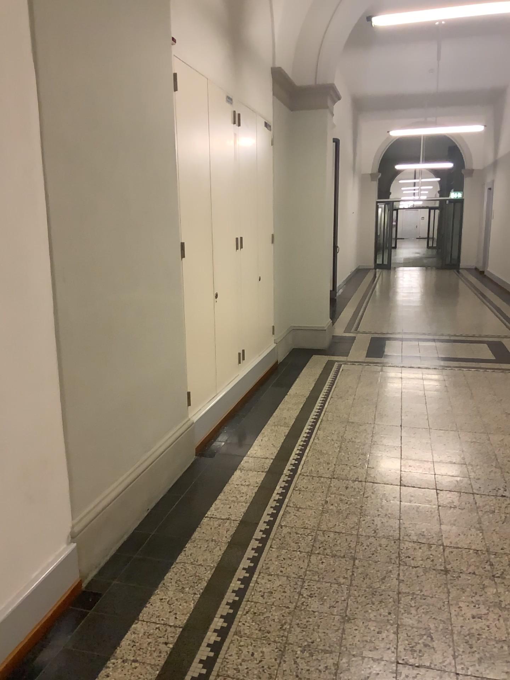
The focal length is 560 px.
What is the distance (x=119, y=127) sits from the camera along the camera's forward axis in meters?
2.70

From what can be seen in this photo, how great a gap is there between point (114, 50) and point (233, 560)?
7.95ft

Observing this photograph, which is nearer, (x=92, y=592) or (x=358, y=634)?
(x=358, y=634)

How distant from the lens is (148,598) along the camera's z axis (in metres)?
2.36

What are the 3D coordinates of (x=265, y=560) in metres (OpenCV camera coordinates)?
(0.05, 1.06, 2.61)

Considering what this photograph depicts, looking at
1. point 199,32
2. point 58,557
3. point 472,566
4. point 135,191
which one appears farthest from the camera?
point 199,32

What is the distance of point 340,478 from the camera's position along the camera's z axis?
3418 mm

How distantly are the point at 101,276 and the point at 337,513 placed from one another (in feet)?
5.67

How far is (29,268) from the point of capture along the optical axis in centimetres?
207

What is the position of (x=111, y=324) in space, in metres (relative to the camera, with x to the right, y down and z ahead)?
(-0.68, -0.04, 2.68)

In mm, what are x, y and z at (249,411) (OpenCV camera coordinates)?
(-35, 656, 4672)

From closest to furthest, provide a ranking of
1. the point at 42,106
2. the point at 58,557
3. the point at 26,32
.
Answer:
the point at 26,32 → the point at 42,106 → the point at 58,557

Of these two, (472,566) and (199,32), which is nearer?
(472,566)

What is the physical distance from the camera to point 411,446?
3.86 m

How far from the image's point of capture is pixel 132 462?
2977mm

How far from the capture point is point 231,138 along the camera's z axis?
4.44 metres

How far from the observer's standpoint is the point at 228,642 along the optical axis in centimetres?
210

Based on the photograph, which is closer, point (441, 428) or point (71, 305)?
point (71, 305)

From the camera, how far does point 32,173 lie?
2014 mm

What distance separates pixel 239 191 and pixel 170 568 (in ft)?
10.2

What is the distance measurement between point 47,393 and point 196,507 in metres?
1.26

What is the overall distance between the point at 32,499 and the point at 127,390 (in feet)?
2.73

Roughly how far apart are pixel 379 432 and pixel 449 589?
1.77 metres
